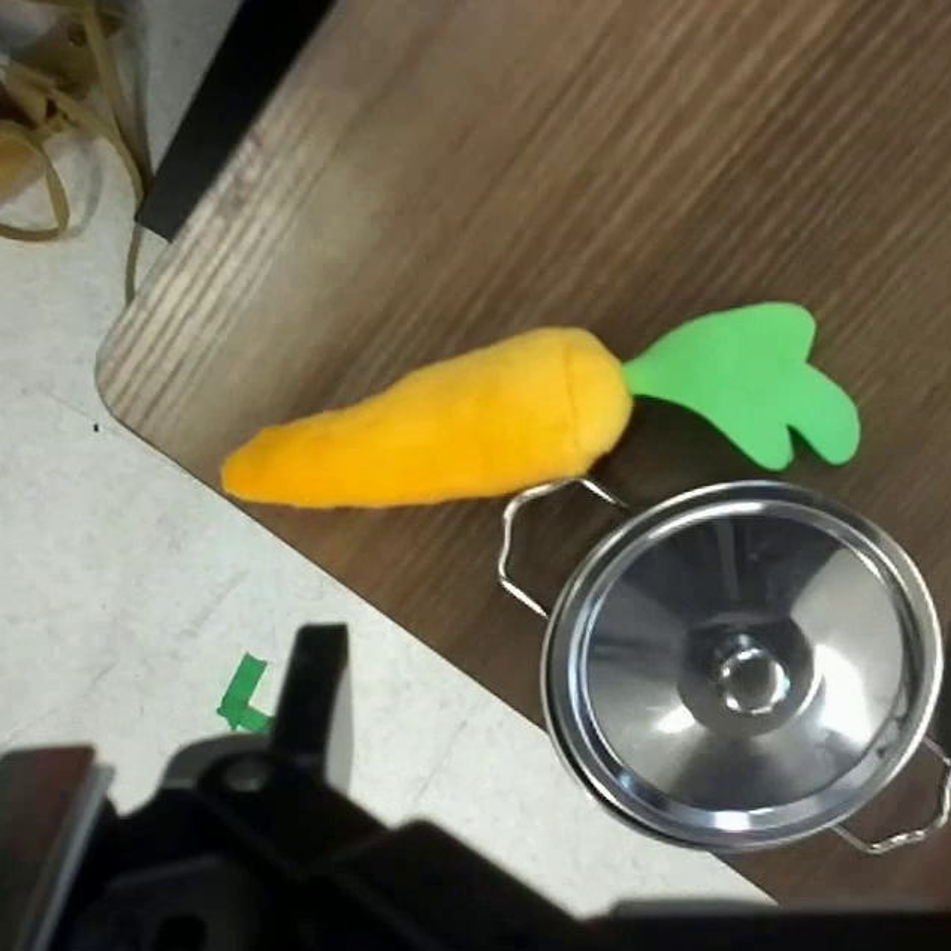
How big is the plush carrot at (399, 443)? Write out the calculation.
Physical size ~ 11.1 cm
Edges: (225, 490), (625, 383)
Apparent size = sqrt((625 - 225)**2 + (490 - 383)**2) = 414 px
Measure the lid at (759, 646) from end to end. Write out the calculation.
Physical size ~ 9.9 cm
Edges: (606, 800), (876, 530)
Apparent size = sqrt((876 - 606)**2 + (800 - 530)**2) = 382 px
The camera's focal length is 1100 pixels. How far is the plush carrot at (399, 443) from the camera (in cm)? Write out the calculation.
Distance from the camera = focal length * physical size / apparent size = 1100 * 11.1 / 414 = 29.5 cm
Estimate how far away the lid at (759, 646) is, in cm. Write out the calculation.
Distance from the camera = focal length * physical size / apparent size = 1100 * 9.9 / 382 = 28.5 cm
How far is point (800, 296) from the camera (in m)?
0.295
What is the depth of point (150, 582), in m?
1.045
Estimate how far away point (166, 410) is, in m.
0.308
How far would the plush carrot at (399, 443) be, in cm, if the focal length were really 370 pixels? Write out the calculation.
Distance from the camera = focal length * physical size / apparent size = 370 * 11.1 / 414 = 9.9 cm
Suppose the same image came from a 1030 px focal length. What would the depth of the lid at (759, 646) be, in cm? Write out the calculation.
Distance from the camera = focal length * physical size / apparent size = 1030 * 9.9 / 382 = 26.7 cm
